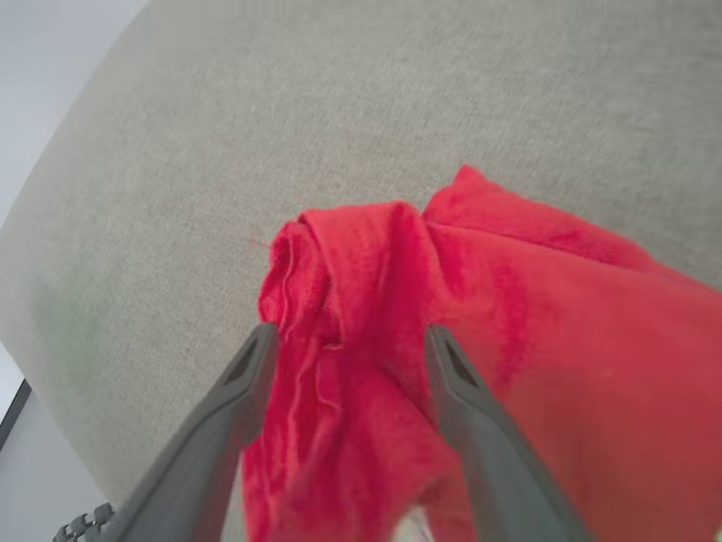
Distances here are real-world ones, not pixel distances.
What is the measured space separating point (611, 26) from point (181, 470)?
0.814ft

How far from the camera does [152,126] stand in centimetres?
31.8

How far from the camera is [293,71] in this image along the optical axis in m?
0.261

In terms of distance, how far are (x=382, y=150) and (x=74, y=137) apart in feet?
1.321

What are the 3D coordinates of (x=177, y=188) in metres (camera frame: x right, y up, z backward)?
(-0.135, 0.061, -0.268)

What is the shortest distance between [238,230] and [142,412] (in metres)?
0.131

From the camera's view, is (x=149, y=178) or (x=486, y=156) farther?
(x=149, y=178)

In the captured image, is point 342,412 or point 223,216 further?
point 223,216

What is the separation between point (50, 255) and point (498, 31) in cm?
41.0

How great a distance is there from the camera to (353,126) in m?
0.218

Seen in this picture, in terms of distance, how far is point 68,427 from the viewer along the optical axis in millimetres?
273

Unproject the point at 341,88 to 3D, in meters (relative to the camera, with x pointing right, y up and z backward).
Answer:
(-0.013, 0.115, -0.234)

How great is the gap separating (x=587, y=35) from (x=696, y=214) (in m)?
0.107

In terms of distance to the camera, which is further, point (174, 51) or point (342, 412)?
point (174, 51)

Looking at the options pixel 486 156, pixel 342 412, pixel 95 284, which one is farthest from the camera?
pixel 95 284

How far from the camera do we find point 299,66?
26.1cm

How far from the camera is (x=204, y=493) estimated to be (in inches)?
2.37

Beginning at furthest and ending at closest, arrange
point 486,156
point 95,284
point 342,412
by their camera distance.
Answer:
point 95,284 → point 486,156 → point 342,412

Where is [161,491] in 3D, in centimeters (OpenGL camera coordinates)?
(-3.2, -3.6, -5.8)

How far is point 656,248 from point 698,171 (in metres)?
0.036

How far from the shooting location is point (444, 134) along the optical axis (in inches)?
7.53

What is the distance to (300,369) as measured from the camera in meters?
0.125

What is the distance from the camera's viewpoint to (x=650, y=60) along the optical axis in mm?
167
